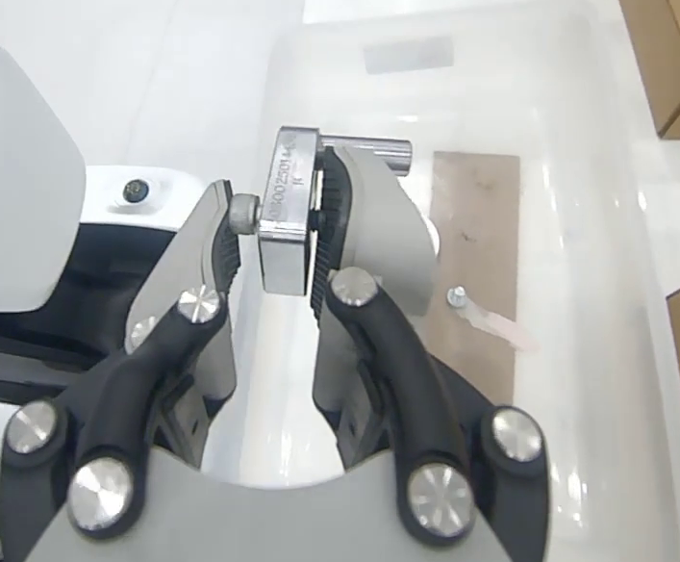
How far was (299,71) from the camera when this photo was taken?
31.2 centimetres

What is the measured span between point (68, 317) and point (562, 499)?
727 mm

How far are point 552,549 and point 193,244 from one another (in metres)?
0.274

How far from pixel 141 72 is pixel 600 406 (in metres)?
1.414

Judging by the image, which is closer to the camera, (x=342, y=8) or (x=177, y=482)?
(x=177, y=482)

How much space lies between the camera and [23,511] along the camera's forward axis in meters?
0.063

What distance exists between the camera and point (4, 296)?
0.293 m

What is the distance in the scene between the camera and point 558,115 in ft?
1.149

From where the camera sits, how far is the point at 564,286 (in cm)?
32.0

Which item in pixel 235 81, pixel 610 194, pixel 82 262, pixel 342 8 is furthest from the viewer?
pixel 235 81

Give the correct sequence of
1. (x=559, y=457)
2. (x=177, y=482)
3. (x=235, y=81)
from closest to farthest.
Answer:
(x=177, y=482), (x=559, y=457), (x=235, y=81)

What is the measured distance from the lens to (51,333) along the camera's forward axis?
728 millimetres

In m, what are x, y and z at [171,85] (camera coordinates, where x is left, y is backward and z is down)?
(0.483, -1.250, -0.578)

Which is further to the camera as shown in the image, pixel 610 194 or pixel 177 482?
pixel 610 194

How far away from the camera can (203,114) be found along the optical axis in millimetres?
1208

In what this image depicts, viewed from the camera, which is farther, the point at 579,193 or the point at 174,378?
the point at 579,193

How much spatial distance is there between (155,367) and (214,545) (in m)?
0.029

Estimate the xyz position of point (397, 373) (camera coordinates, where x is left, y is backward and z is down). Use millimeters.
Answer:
(-10, -81, 14)

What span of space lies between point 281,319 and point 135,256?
52.7 centimetres

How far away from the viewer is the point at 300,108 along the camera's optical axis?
1.104 ft

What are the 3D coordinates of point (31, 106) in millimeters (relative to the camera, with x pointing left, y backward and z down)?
(207, -268, -115)

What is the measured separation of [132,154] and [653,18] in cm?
119.5

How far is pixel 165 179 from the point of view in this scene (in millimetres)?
747
